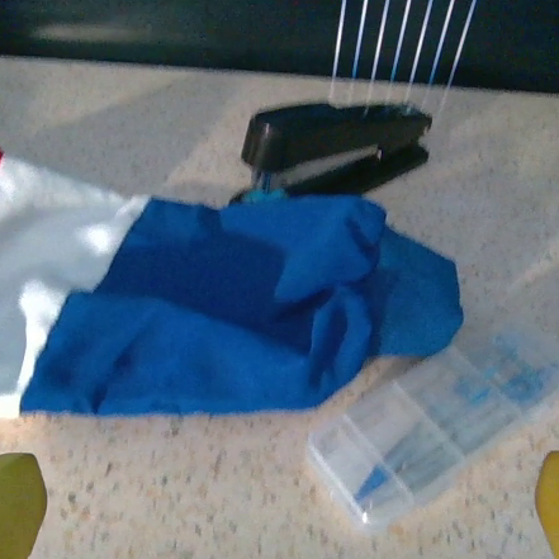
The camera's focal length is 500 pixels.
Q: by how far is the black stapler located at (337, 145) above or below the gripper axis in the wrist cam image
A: It's 1.0in up.
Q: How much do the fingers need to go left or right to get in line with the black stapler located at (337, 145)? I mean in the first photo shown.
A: Just about 1.1in right.
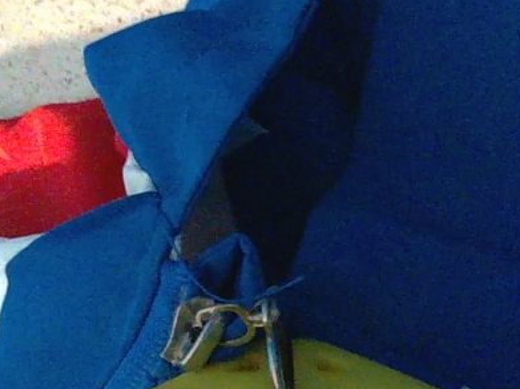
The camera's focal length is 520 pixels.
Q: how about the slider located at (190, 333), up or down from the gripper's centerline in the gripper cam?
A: That's a move up.
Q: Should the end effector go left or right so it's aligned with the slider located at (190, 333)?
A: It's left for the slider located at (190, 333).
